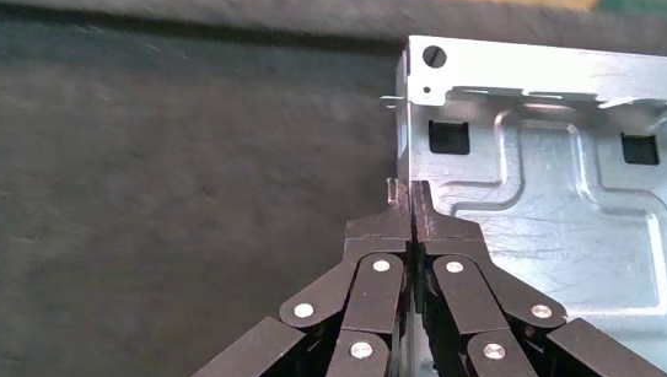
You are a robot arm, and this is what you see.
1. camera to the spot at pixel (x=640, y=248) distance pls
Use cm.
17.2
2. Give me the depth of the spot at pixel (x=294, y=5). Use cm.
19.4
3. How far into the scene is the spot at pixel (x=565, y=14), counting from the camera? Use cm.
20.3
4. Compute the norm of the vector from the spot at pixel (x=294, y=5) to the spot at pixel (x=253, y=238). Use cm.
8.5
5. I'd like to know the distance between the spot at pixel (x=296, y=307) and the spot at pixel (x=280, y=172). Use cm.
8.6
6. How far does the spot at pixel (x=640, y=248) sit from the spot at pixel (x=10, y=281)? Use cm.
19.8
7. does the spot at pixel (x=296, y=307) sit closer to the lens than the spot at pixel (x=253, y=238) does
Yes
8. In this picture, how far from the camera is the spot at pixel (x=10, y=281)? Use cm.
16.5
